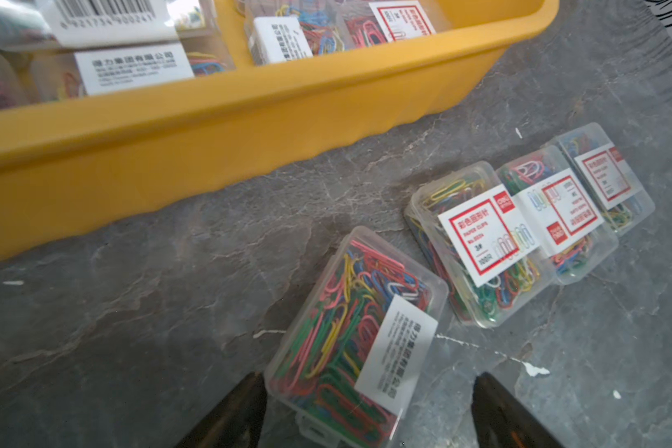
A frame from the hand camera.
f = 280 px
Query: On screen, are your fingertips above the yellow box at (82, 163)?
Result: no
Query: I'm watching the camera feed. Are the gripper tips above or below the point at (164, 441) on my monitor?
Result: above
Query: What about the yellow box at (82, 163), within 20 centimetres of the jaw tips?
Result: yes
